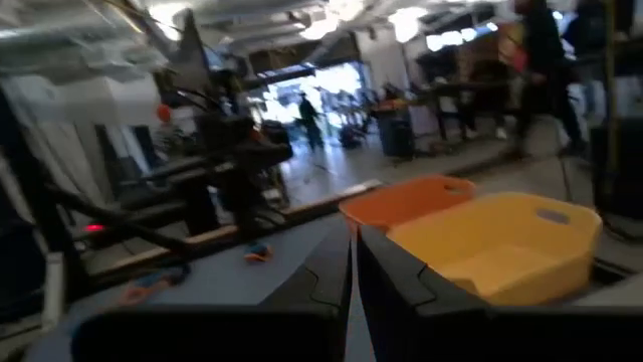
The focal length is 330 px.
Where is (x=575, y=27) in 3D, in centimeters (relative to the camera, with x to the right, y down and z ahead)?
(190.5, -117.5, 245.3)

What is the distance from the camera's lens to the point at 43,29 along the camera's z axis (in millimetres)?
2183

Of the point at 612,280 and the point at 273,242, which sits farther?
the point at 273,242

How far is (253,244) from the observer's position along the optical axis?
694mm

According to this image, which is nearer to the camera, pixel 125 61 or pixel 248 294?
pixel 248 294

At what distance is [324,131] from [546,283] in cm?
426.3

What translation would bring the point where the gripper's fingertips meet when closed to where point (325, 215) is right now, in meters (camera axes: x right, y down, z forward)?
(-0.009, 0.060, 0.667)

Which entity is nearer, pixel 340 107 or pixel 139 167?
pixel 139 167

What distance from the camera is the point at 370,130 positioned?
15.145 ft

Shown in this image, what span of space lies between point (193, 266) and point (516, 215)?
0.584 meters

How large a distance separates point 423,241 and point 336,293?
1.313ft

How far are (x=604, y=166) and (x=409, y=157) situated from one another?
7.521 feet

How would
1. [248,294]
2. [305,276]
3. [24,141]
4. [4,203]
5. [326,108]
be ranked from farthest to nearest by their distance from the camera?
1. [326,108]
2. [4,203]
3. [24,141]
4. [248,294]
5. [305,276]

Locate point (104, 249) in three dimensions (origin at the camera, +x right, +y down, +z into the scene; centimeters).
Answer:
(-55.2, 17.0, 81.3)

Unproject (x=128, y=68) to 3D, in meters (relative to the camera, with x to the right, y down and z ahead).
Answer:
(-1.514, -0.874, 2.491)

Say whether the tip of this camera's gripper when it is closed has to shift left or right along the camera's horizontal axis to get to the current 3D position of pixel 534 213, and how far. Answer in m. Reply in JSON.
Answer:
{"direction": "right", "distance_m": 0.261}

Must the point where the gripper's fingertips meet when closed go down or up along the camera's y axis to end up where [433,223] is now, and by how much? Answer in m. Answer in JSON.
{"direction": "down", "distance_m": 0.037}

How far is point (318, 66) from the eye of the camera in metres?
4.403

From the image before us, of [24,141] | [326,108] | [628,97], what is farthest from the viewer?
[326,108]

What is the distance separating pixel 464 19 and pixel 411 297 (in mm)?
4786

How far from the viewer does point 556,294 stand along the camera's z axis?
0.343m

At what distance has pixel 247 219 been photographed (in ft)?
2.420

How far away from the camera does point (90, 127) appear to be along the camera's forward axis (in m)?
2.165

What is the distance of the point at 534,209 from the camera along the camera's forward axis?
418 mm

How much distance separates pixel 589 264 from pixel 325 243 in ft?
1.269

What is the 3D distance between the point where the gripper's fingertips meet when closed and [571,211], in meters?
0.378

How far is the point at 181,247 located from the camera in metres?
0.687
